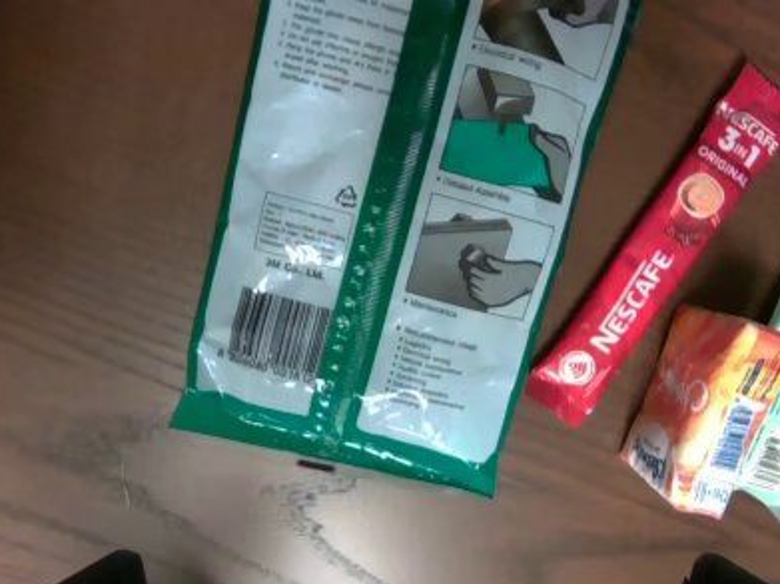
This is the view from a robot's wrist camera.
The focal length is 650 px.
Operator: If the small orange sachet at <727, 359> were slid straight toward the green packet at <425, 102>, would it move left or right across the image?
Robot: left
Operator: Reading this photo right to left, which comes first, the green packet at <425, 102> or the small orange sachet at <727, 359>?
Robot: the small orange sachet
